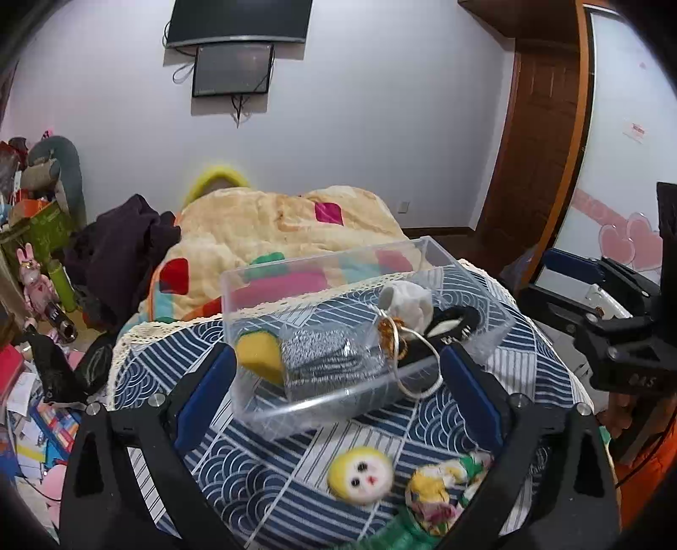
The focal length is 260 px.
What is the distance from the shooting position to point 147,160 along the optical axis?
1025 millimetres

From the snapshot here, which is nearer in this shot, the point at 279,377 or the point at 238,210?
the point at 279,377

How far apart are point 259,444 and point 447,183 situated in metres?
2.15

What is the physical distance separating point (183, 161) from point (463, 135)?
6.412 ft

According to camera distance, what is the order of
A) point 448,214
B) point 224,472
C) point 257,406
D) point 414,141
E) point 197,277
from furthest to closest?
point 448,214, point 414,141, point 197,277, point 257,406, point 224,472

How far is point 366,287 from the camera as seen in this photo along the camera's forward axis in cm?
34.7

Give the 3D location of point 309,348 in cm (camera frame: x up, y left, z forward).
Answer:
(-5.7, 2.2, 19.2)

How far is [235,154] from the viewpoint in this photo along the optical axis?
1234mm

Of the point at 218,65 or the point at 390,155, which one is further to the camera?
the point at 390,155

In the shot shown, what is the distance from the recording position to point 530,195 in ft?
5.16

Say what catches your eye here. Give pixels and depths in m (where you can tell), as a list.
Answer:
- wooden door (533, 140): 1.414 m
- white pouch (408, 306): 0.206 m
- yellow sponge (259, 354): 0.191 m
- floral fabric toy (440, 491)
- black sock (459, 322): 0.195 m
- clear plastic box (271, 411)

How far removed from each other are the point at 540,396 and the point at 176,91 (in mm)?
1656

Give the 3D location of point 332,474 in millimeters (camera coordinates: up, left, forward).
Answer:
(-145, 4, 146)

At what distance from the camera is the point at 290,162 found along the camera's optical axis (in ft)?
4.54

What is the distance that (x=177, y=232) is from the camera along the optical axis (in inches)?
22.32

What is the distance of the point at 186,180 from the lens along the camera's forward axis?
3.934 ft

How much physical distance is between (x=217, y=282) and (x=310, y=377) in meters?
0.43

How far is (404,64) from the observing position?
121.0 centimetres
